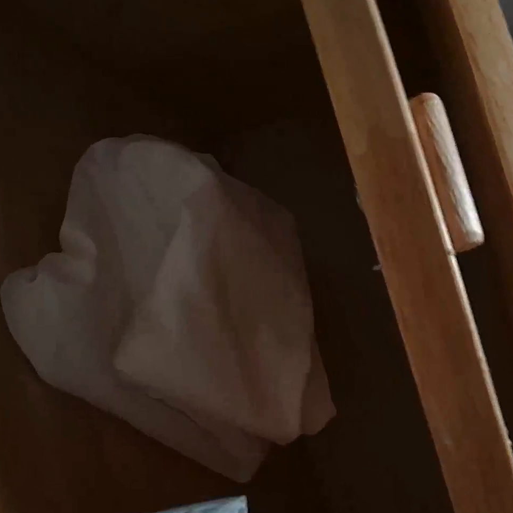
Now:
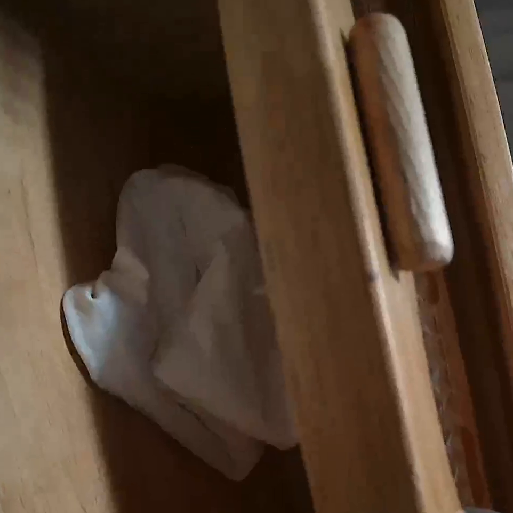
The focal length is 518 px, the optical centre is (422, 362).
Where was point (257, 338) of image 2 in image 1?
[236, 317]
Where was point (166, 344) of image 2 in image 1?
[125, 332]
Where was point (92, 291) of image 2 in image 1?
[31, 276]
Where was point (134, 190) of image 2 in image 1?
[91, 161]
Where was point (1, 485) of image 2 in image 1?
out of view
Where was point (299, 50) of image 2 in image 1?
moved
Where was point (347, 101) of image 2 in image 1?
moved
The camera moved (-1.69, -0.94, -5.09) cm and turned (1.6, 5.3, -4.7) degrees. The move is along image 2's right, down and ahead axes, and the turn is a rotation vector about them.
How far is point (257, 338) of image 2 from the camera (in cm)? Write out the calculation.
Same point in image 1: (236, 317)
Lens distortion: small
With the camera's turn undone = (236, 317) rotated by (-1.6, -5.3, 4.7) degrees = (184, 312)
Shift in x = 184 - 257 = -73 px
Pixels from centre = 184 - 422 = -238 px
Depth = (focal length · move right - pixels from centre · move ahead) / shift = (518 · (-1.69) - (-238) · (-5.09)) / (-73) = (-875.42 - 1211.42) / (-73) = -2086.84 / (-73) = 28.6 cm
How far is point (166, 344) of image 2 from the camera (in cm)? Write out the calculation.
Same point in image 1: (125, 332)
Lens distortion: too large to triangulate
Depth ≈ 25.0 cm
